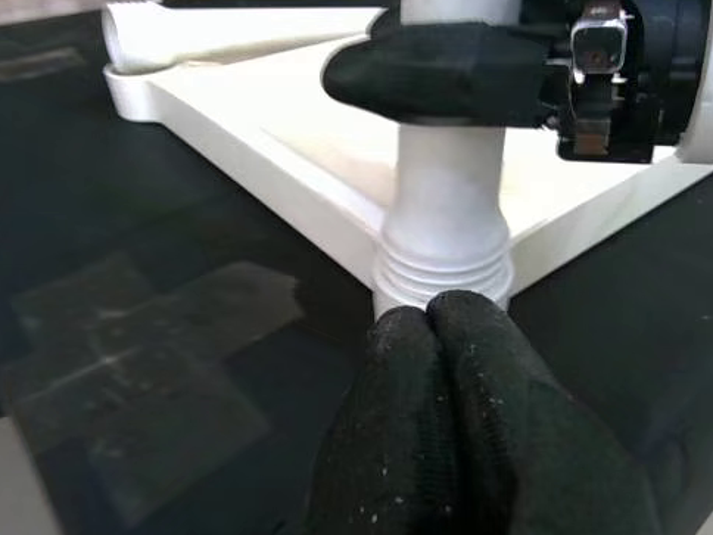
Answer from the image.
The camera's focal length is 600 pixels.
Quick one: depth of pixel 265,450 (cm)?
18.7 centimetres.
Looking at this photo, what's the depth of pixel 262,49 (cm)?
41.2 centimetres.
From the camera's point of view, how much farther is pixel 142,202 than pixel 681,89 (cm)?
17.5 centimetres.
